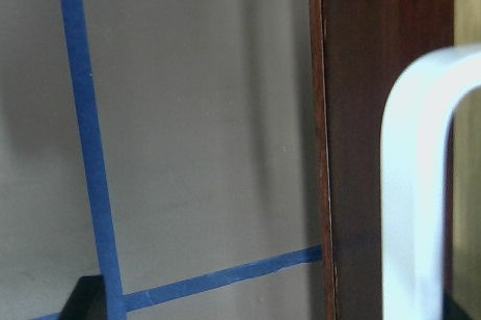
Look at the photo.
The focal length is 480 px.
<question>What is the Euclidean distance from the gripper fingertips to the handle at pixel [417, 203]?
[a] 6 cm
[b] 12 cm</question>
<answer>[a] 6 cm</answer>
